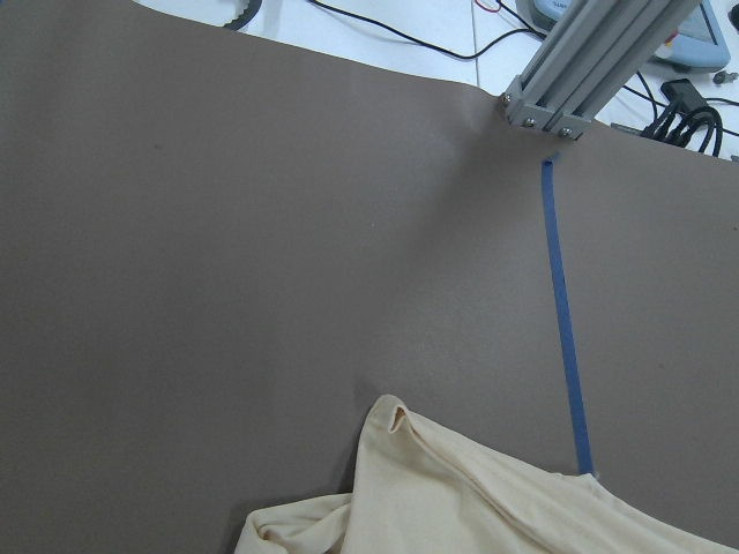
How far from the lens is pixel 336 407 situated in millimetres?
289

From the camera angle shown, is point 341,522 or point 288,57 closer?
point 341,522

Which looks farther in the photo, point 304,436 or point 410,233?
point 410,233

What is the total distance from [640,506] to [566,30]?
304 mm

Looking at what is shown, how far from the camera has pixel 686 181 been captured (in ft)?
1.51

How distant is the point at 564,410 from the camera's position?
0.33 metres

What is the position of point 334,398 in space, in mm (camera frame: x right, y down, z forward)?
(-19, 64, 291)

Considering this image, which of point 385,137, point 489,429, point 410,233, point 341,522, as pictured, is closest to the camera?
point 341,522

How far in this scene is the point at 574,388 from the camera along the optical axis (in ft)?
1.11

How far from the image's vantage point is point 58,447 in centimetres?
24.6

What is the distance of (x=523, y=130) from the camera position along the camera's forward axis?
427 mm

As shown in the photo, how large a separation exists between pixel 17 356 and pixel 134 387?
0.183ft

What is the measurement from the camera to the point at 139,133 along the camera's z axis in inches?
12.92

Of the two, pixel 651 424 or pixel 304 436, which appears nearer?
pixel 304 436

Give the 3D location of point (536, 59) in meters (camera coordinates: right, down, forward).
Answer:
(0.120, -0.160, 0.388)

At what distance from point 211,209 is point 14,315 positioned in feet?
0.38

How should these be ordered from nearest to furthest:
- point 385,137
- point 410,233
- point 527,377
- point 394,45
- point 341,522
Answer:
1. point 341,522
2. point 527,377
3. point 410,233
4. point 385,137
5. point 394,45

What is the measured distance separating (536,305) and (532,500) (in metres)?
0.12

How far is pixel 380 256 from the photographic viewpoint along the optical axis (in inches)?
13.35

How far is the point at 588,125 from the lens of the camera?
1.365 feet

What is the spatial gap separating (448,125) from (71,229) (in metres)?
0.27

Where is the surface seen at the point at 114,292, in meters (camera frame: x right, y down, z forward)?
(-0.134, 0.007, 0.283)

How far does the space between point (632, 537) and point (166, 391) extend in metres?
0.27
